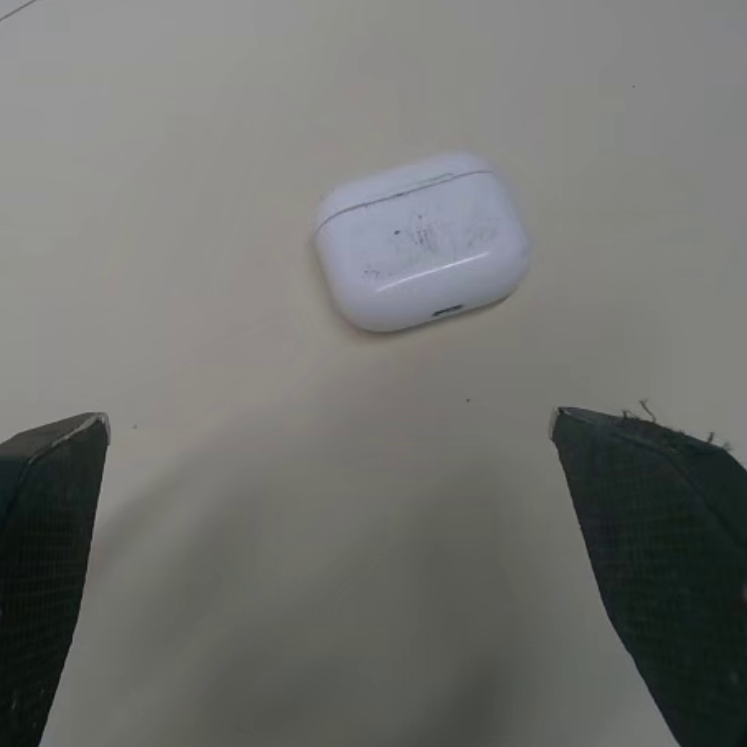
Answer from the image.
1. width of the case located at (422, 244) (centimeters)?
4.8 centimeters
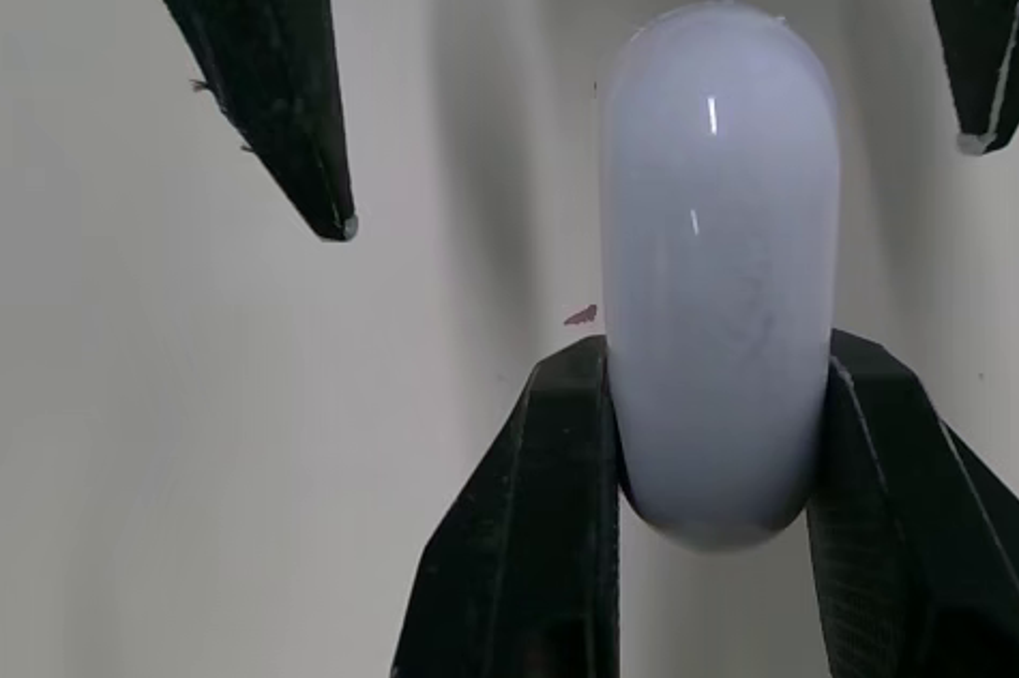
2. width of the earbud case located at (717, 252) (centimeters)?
2.0 centimeters
